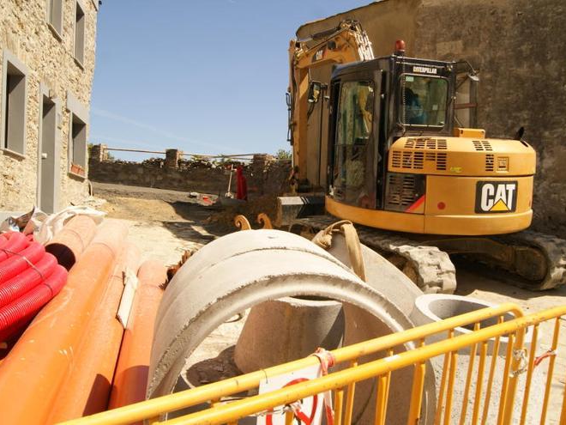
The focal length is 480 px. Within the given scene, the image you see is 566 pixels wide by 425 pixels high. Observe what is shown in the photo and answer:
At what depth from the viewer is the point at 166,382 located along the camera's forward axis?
1.88 metres

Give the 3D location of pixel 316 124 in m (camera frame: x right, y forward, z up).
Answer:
(0.96, 13.28, 2.44)

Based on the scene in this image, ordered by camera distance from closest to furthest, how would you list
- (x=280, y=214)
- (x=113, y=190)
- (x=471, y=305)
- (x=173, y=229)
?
(x=471, y=305) → (x=280, y=214) → (x=173, y=229) → (x=113, y=190)

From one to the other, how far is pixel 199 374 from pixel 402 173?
11.4ft

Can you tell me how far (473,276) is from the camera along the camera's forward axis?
7343 mm

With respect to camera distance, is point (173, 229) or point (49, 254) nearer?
point (49, 254)

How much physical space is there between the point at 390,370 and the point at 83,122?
14006mm

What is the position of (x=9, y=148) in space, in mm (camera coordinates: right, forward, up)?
(-4727, 8696, 1119)

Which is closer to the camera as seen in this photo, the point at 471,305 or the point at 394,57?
the point at 471,305

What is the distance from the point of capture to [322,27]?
44.0 ft

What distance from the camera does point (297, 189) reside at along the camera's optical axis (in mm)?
10039

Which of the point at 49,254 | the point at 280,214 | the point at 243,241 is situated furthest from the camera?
the point at 280,214

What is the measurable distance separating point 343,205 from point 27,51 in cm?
628

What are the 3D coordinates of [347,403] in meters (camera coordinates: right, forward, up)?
(0.24, 1.72, -0.70)

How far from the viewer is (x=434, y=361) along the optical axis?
2975 mm

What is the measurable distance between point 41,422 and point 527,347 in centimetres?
288

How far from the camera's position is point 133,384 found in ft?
9.07

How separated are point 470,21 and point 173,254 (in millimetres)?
7548

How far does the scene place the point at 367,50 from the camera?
794 centimetres

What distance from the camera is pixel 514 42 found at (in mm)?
9023

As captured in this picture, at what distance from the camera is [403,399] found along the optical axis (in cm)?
289

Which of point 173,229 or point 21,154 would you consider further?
point 173,229

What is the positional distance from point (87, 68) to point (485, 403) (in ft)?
48.1
